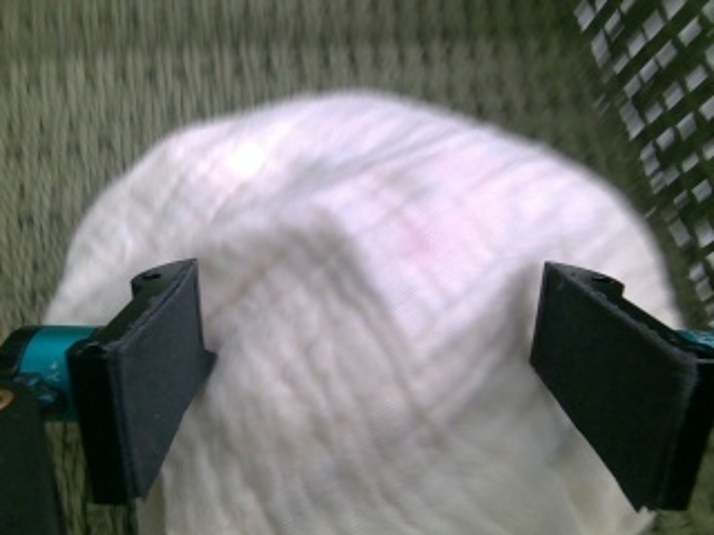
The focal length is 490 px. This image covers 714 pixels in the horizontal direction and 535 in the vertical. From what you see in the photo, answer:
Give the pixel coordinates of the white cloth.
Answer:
(373, 324)

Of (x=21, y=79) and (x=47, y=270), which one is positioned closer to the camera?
(x=47, y=270)

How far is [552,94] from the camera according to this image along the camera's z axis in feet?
0.655

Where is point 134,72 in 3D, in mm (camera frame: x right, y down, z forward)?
(-81, -71, 170)

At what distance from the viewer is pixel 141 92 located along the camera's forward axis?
16.7 centimetres

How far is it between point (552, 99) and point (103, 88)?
0.171 meters

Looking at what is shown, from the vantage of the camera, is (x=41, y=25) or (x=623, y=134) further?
(x=623, y=134)

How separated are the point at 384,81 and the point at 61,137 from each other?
4.66 inches

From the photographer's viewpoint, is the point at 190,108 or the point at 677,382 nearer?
the point at 677,382

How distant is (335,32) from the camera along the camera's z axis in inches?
7.55

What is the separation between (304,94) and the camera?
7.06 inches

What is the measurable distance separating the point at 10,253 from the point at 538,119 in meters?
0.193

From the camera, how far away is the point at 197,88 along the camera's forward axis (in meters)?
0.172

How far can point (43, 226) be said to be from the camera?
0.476ft

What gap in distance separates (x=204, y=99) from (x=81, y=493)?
13.0 cm

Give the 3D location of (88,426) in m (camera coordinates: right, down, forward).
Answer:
(-0.037, 0.022, 0.063)

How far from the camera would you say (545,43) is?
0.686 feet

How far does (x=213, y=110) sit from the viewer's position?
0.557ft
